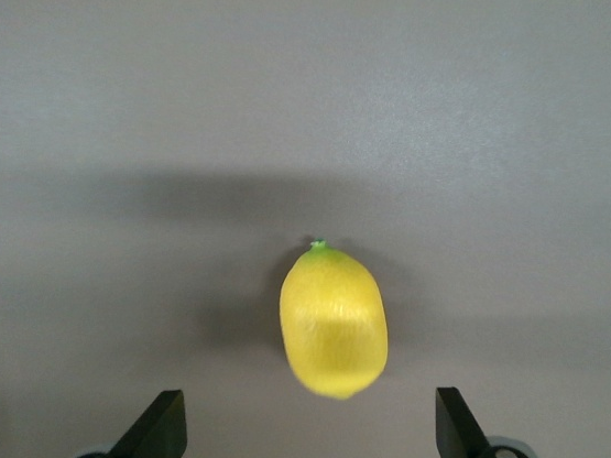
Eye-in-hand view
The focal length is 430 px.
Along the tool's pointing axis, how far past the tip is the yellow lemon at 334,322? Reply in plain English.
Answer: The forward offset of the yellow lemon at 334,322 from the gripper's fingertips along the gripper's axis is 2.5 inches.
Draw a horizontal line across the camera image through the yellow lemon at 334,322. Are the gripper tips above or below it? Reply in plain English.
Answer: The gripper tips appear below the yellow lemon at 334,322 in the camera image.
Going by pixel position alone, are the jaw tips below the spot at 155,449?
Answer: No.
